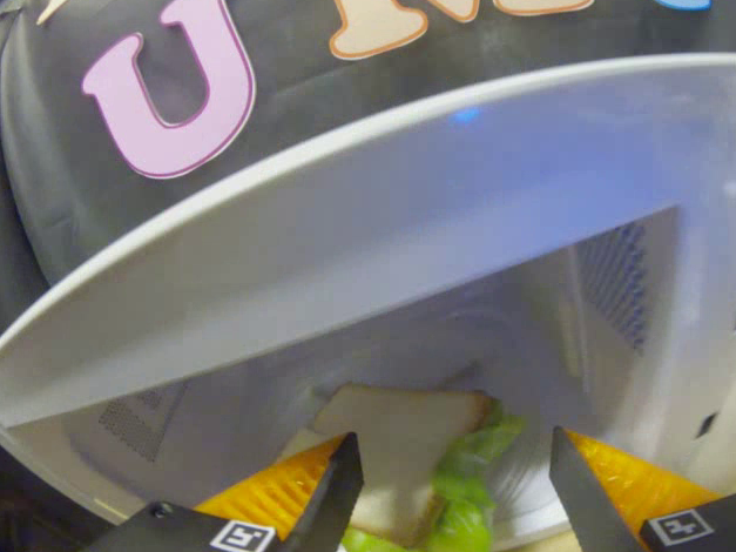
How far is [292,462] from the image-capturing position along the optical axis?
11.6cm

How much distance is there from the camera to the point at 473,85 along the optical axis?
390 millimetres

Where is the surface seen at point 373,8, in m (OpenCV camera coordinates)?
(-0.016, -0.360, 0.344)

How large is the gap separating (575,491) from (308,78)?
0.491 metres

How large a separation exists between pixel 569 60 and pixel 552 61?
0.027 m

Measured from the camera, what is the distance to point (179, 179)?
1.545 feet

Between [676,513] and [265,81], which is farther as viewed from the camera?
[265,81]

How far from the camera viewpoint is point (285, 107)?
0.420m

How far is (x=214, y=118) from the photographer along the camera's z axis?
16.90 inches

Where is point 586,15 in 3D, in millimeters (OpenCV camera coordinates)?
(257, -398, 318)

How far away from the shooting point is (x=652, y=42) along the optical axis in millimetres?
319

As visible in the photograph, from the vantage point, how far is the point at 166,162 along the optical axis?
45.9 cm

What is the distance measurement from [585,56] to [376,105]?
0.936 feet

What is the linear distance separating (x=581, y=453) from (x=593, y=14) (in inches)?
21.90

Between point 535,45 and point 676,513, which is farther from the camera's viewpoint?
point 535,45

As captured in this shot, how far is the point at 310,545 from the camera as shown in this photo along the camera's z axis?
0.242 ft

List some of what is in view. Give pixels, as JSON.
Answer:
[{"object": "white plate", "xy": [534, 523]}]
